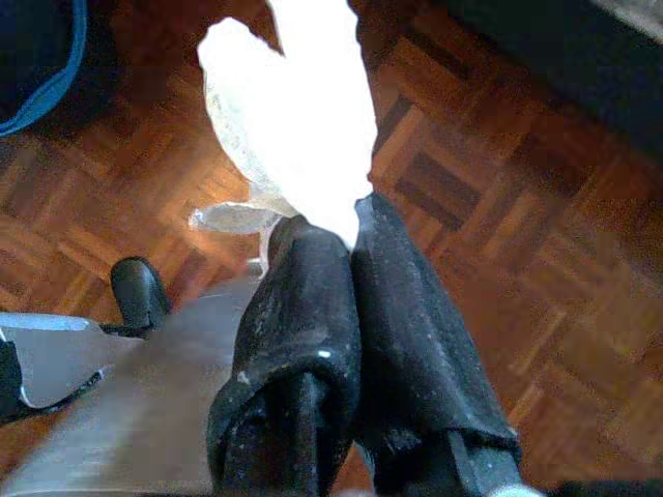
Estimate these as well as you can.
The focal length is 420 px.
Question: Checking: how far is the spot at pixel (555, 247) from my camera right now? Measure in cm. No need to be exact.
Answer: about 68 cm

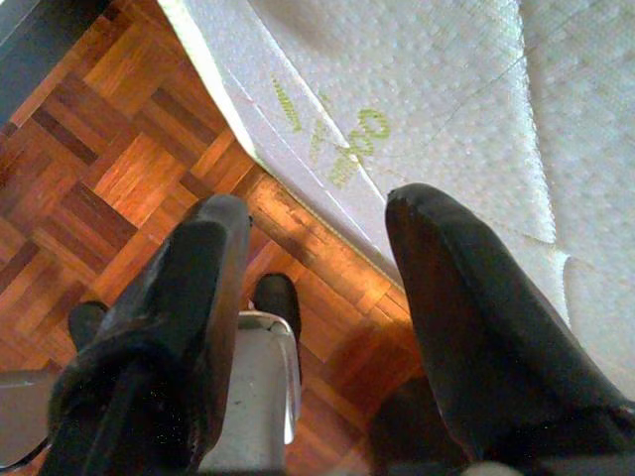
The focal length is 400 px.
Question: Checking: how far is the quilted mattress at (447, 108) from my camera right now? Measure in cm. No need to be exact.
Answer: about 15 cm

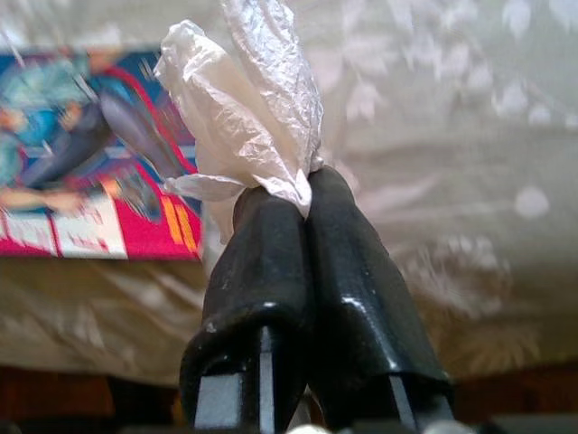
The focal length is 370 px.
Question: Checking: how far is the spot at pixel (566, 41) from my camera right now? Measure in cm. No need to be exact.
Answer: about 26 cm

